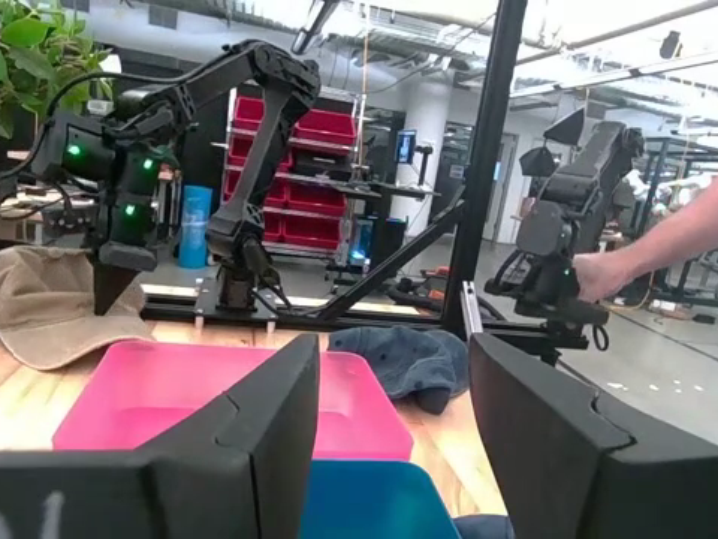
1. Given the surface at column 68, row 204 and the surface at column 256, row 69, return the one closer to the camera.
the surface at column 68, row 204
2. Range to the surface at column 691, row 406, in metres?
2.95 meters
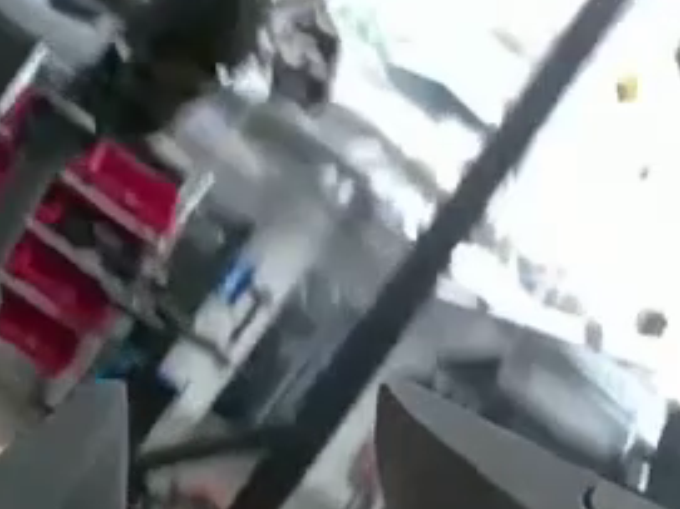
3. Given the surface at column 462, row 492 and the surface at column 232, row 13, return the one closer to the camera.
the surface at column 462, row 492
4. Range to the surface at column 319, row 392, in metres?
0.83 meters
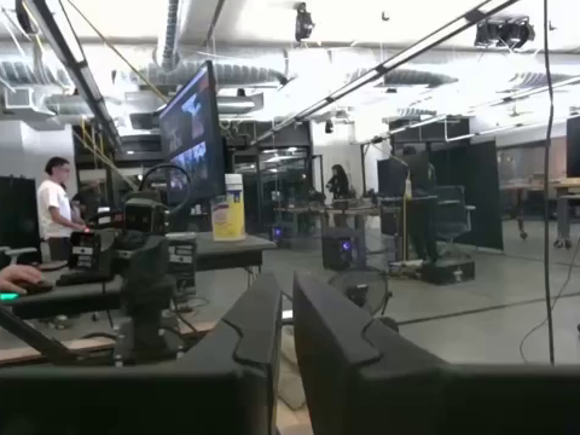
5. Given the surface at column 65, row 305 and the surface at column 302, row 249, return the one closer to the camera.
the surface at column 65, row 305
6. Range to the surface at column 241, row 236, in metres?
1.27 meters
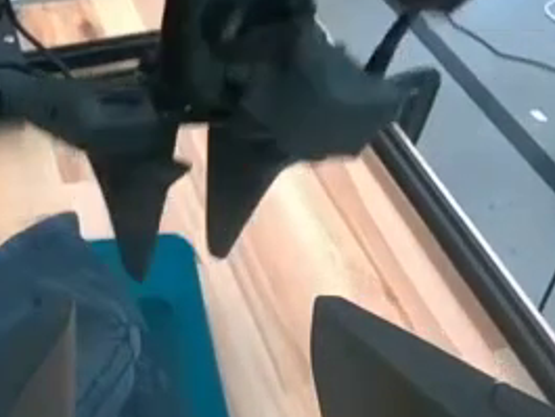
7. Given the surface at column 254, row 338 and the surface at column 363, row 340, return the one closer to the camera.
the surface at column 363, row 340
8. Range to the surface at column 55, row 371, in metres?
0.08 meters
